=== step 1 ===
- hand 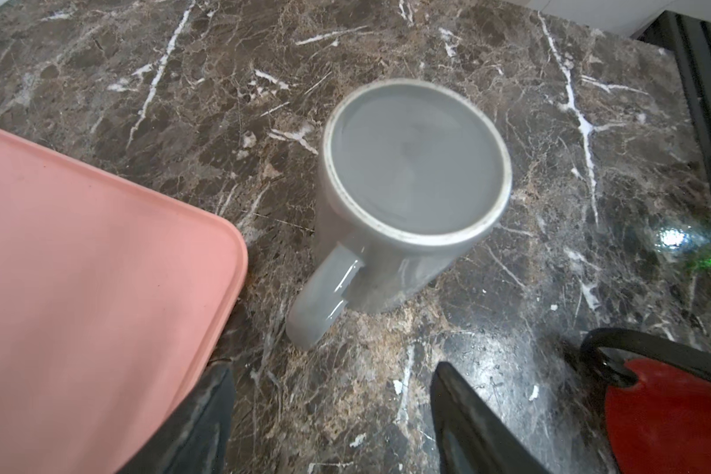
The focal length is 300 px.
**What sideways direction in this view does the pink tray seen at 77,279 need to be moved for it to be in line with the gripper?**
Right

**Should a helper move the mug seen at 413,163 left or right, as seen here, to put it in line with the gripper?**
Left

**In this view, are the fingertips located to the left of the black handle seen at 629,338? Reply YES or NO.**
YES

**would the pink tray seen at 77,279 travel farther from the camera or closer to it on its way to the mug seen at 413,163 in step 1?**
Closer

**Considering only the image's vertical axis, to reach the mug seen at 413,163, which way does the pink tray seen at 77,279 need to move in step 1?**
Up

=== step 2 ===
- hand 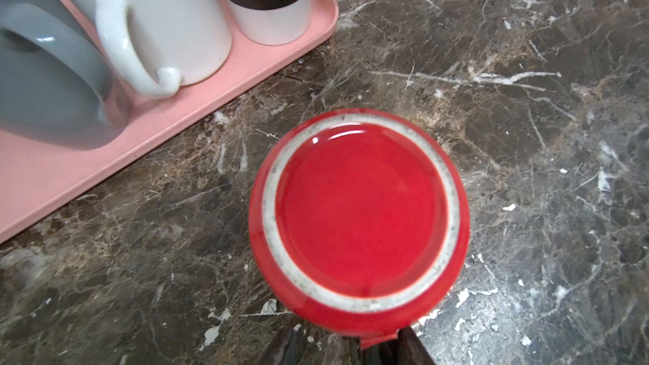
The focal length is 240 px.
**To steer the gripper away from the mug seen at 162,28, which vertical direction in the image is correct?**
Down

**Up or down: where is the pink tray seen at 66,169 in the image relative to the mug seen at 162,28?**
Down

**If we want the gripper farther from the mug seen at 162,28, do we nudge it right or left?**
Right

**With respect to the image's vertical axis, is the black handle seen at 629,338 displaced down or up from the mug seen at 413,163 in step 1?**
Down

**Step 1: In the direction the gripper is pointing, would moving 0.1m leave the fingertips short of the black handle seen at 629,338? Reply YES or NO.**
NO

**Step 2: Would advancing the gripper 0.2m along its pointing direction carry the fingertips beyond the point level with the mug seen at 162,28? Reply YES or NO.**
YES

